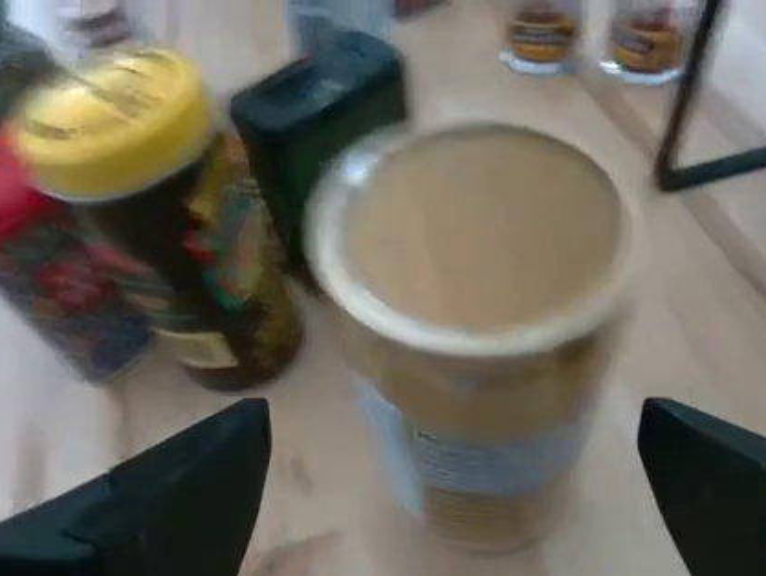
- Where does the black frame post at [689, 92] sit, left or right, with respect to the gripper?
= right
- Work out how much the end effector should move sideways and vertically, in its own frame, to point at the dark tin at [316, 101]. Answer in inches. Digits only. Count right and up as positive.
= [-1.5, 2.2]
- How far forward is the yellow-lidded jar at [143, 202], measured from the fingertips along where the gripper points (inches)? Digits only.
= 2.1
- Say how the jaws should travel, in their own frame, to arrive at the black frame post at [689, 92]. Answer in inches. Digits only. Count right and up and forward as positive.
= [3.8, 2.3, 5.6]
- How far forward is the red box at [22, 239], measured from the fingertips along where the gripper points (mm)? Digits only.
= 81
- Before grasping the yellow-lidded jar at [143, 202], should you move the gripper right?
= Nope.
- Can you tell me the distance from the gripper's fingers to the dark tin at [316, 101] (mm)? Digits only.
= 127
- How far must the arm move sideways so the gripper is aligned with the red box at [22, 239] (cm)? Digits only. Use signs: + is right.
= -12.6
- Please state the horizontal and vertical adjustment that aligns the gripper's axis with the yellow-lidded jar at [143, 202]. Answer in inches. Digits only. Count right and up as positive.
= [-3.0, 1.3]
